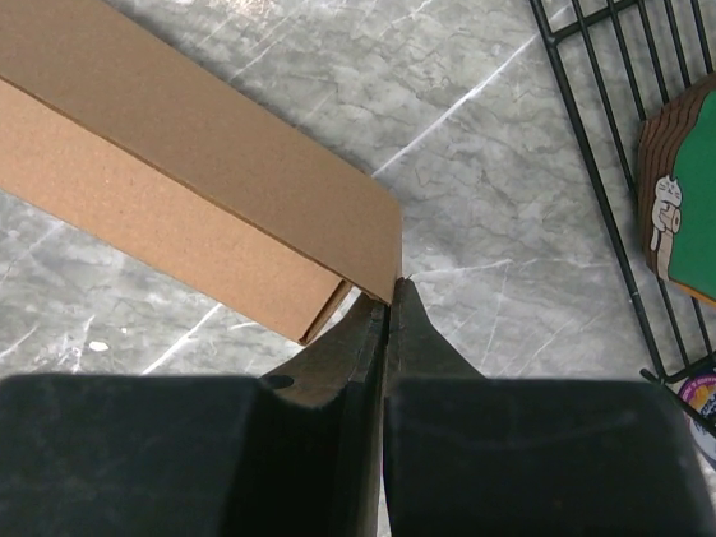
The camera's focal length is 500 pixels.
Along the gripper's pointing direction, how far is the fingertip plane from the plain brown cardboard box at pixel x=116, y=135? Report lengths in inches. Format: JSON -> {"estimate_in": 0.6}
To center the gripper on the plain brown cardboard box, go left or right? Format: JSON -> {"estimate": "left"}
